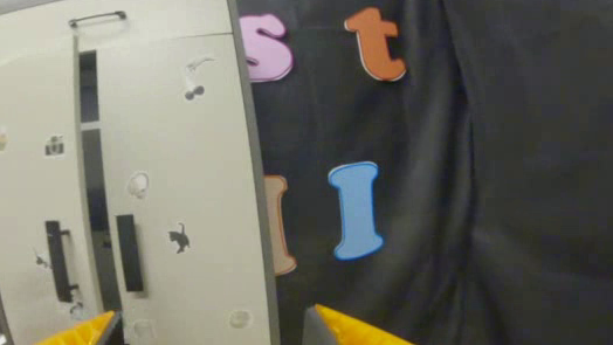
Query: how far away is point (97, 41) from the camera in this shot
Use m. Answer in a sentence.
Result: From the viewpoint of this photo, point (97, 41) is 0.574 m away.
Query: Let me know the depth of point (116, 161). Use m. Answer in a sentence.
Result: Point (116, 161) is at a depth of 0.555 m.
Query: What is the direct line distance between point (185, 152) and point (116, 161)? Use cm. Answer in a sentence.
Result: In the real scene, point (185, 152) and point (116, 161) are separated by 11.8 cm, point to point.
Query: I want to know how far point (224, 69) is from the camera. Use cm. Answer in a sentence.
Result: Looking through the camera, point (224, 69) is about 62.5 cm away.
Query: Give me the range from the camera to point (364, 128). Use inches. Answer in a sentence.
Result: Measured from the camera, point (364, 128) is 44.0 in away.
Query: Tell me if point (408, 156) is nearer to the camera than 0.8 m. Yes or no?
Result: no
